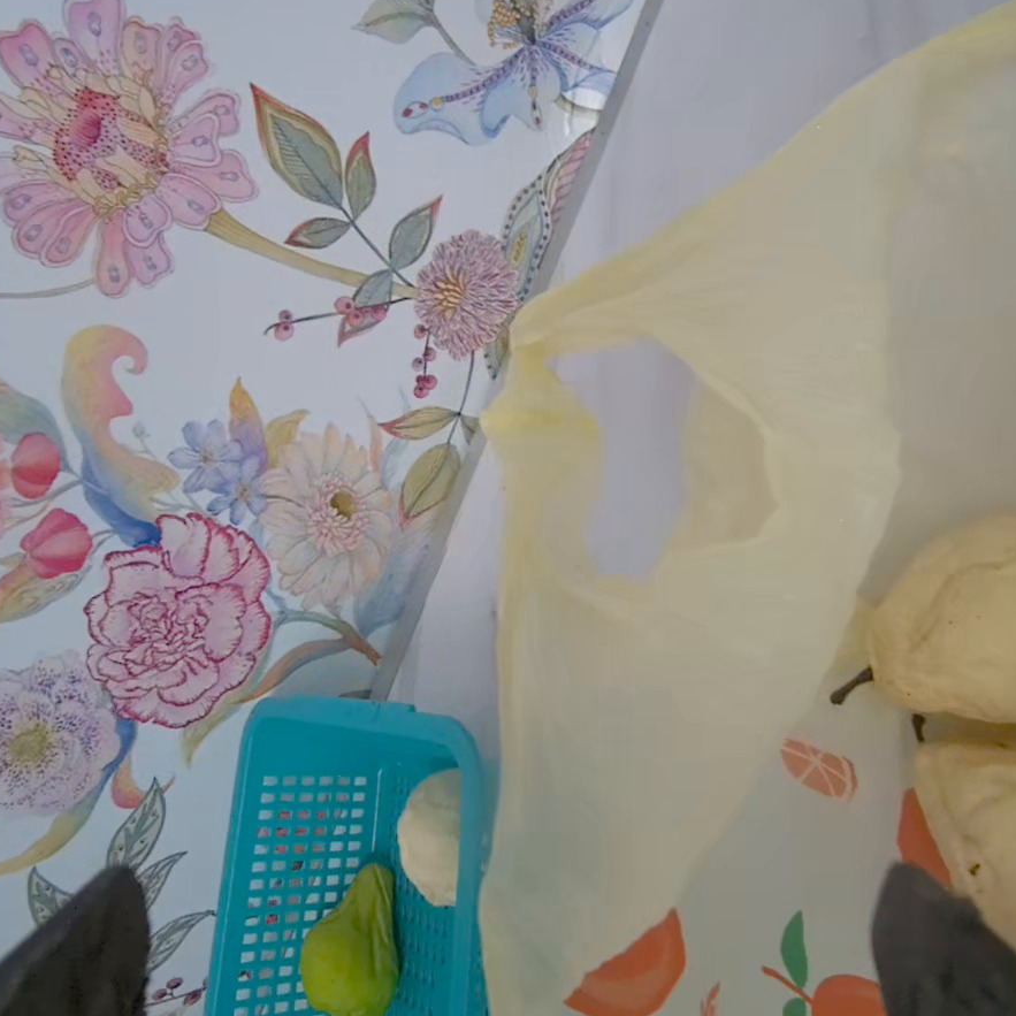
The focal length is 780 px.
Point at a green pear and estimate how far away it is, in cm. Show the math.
Pixel: (352, 963)
Endpoints: (303, 943), (396, 943)
Size in the image = 396 − 303 = 93 px
Real size ≈ 6.1 cm
Distance = focal length × real size / size in the image = 780 × 6.1 / 93 = 51.2 cm
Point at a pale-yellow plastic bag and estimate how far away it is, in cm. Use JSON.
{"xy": [651, 685], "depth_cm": 16.8}
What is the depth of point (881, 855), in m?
0.28
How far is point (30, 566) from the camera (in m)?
0.49
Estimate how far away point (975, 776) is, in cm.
26.2
